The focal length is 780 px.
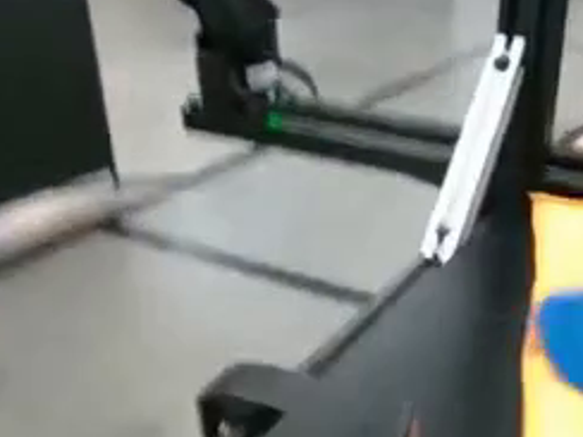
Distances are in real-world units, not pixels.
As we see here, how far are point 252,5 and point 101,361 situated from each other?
4.252 feet

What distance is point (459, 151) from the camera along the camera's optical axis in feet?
1.508

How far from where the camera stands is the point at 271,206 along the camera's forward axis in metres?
2.474

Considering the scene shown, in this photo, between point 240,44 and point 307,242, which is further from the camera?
point 307,242

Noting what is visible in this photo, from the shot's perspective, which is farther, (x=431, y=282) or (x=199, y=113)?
(x=199, y=113)

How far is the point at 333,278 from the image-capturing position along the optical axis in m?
2.026

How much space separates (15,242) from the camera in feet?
7.588

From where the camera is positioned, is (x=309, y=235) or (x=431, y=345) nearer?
(x=431, y=345)

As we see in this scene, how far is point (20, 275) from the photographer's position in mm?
2153

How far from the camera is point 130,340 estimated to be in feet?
5.980

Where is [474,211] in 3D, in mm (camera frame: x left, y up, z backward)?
(-108, 5, -454)

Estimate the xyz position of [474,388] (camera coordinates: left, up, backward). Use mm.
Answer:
(-76, -71, -314)

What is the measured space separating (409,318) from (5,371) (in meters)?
1.547

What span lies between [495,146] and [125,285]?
5.558 feet

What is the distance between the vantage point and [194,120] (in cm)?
64.3

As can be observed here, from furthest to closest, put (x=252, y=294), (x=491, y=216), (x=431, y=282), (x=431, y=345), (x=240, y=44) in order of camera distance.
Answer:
(x=252, y=294) → (x=240, y=44) → (x=491, y=216) → (x=431, y=282) → (x=431, y=345)

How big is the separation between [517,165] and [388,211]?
1.905 meters

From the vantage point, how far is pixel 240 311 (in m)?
1.908

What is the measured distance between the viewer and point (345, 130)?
1.949 ft

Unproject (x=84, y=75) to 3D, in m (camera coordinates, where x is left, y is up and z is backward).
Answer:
(0.593, 0.421, -2.592)

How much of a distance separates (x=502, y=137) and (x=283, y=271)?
64.02 inches

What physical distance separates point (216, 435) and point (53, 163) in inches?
92.70

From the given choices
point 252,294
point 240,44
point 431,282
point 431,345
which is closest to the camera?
point 431,345
